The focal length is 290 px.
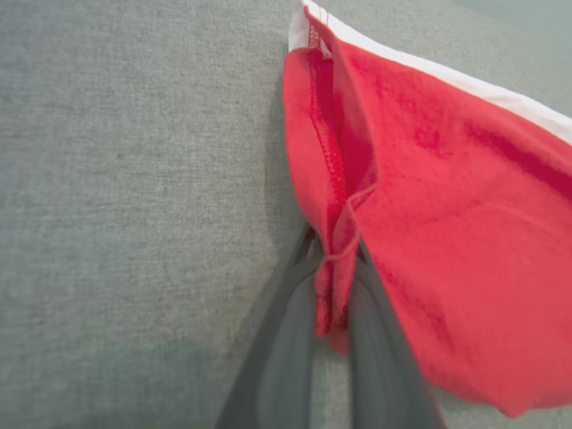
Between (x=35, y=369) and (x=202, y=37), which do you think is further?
(x=202, y=37)

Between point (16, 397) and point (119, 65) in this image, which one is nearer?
point (16, 397)

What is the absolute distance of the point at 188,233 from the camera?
0.345 feet

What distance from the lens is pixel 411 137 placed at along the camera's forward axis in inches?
5.22

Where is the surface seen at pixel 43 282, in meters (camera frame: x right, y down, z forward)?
(-0.070, 0.020, 0.091)

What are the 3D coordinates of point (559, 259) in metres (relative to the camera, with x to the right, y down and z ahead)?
(0.137, 0.023, 0.129)

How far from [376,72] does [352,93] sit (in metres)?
0.024

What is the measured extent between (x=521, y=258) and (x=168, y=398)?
152 mm

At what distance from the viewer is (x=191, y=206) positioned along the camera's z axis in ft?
0.357

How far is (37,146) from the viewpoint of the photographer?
104 mm

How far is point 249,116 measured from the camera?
5.13 inches

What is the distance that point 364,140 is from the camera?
11.7cm

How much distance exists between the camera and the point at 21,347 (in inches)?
3.32

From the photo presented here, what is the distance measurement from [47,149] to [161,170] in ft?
0.120

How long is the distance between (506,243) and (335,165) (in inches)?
3.57

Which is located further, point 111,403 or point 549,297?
point 549,297

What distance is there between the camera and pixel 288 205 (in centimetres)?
11.8

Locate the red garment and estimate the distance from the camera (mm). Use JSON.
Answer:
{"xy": [505, 239], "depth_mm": 126}
